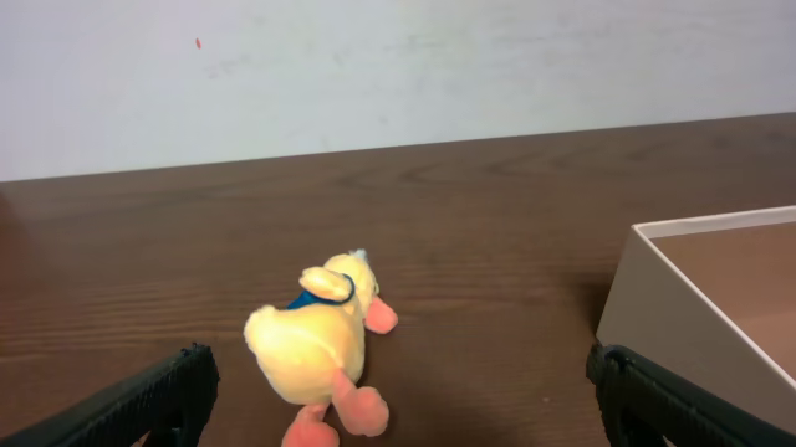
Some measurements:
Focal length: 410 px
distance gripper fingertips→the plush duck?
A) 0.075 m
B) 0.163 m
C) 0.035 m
B) 0.163 m
